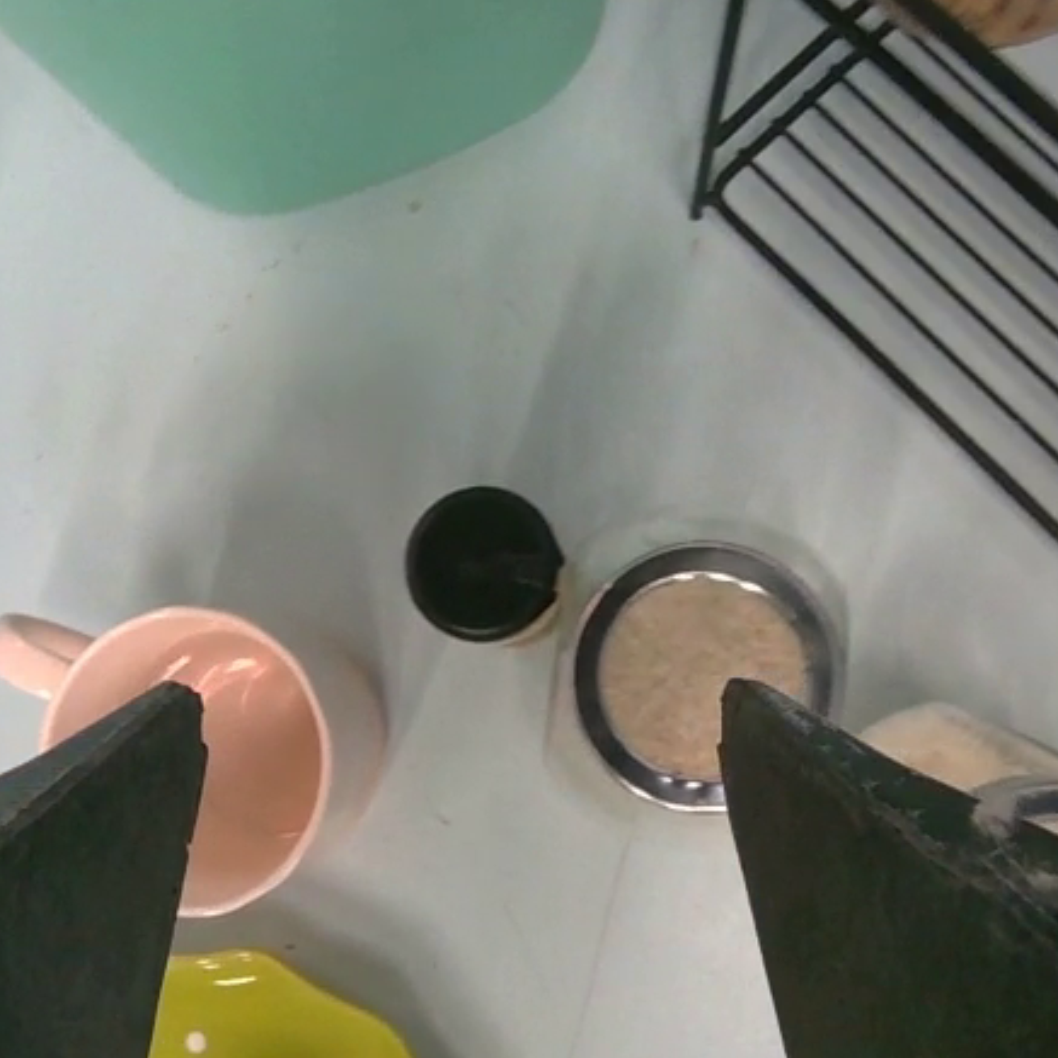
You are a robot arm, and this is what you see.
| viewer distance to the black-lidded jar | 11 inches. |
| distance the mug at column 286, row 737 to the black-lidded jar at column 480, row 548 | 4 inches. |
